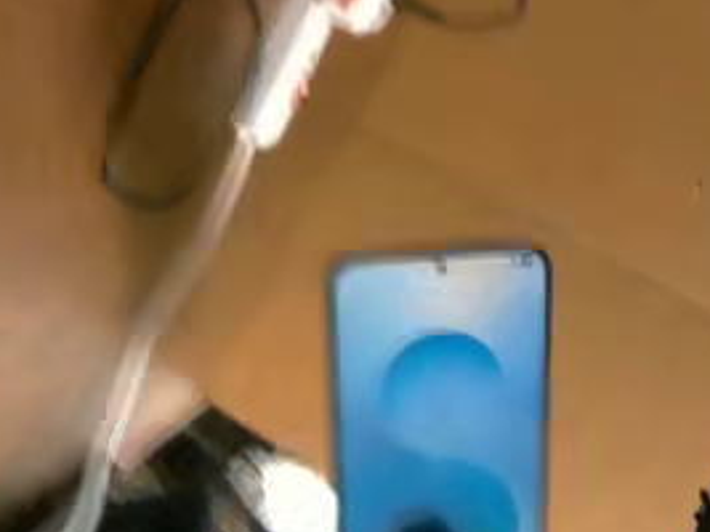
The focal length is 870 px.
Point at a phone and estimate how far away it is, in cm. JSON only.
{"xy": [440, 312], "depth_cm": 28.9}
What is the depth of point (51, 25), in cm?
35.4
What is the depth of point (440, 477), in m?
0.301
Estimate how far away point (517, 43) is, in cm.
94.7
